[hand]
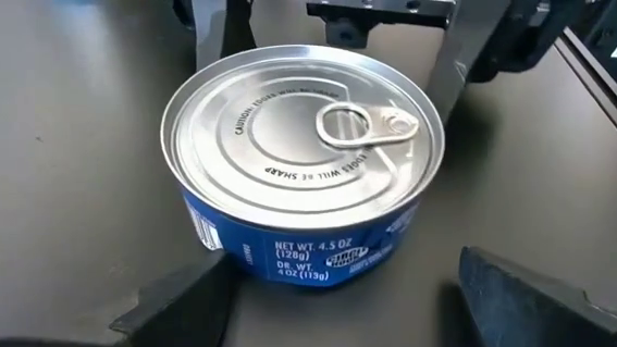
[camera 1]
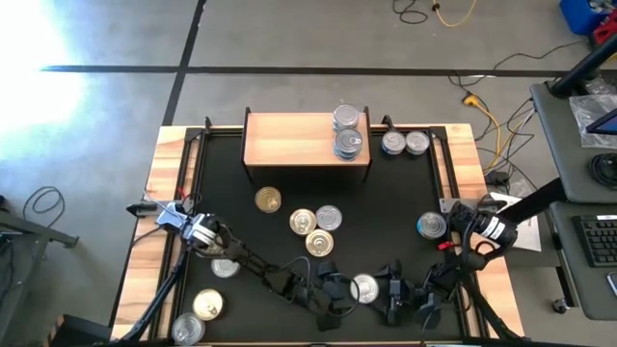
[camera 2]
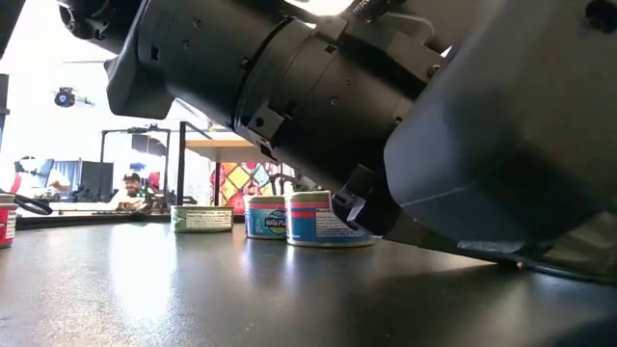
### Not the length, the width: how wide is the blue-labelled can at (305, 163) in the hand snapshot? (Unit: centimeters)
7.7 cm

